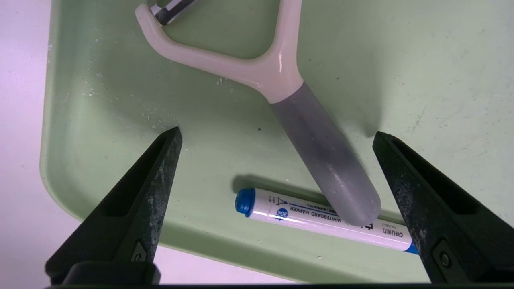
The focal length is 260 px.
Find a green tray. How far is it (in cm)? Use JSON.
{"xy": [406, 61], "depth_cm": 11.5}
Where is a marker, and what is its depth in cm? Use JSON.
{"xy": [268, 207], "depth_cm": 13.4}
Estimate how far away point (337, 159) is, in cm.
11.7
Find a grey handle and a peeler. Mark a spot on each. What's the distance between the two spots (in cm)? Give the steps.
Grey handle: at (318, 141), depth ≈ 11.2 cm
Peeler: at (268, 72), depth ≈ 10.1 cm
Difference in the image plane ≈ 3.4 cm
Depth difference = 11.2 − 10.1 = 1.1 cm
Straight-line distance = √(difference in the image plane² + depth difference²) = √(3.4² + 1.1²) = 3.6 cm
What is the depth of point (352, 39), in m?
0.11
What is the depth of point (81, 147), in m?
0.13
